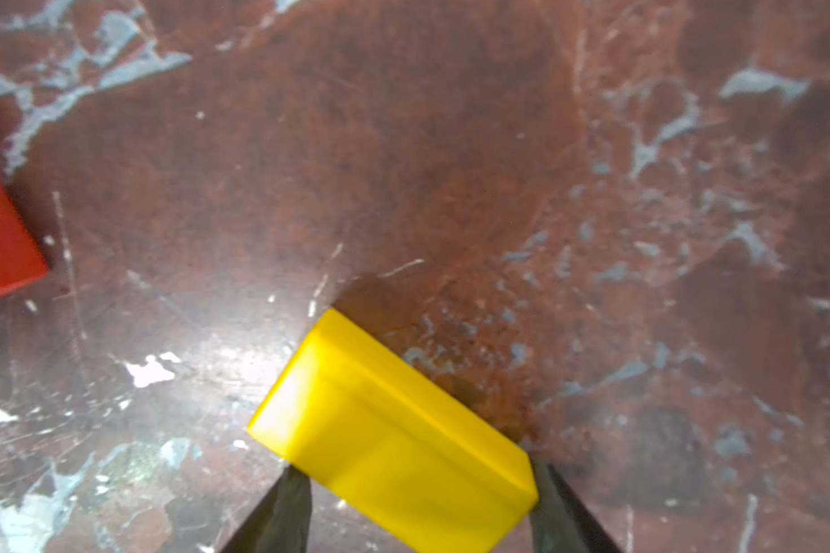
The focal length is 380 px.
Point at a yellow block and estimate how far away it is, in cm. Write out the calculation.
Location: (355, 418)
Endpoints: (286, 367), (507, 531)
Size in pixels = sqrt((507 - 286)**2 + (531 - 367)**2) = 275 px
Physical size ~ 5.9 cm
Depth = focal length * physical size / size in pixels = 380 * 5.9 / 275 = 8.2 cm
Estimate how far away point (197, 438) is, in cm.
10.2
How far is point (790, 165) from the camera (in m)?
0.075
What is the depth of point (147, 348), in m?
0.097
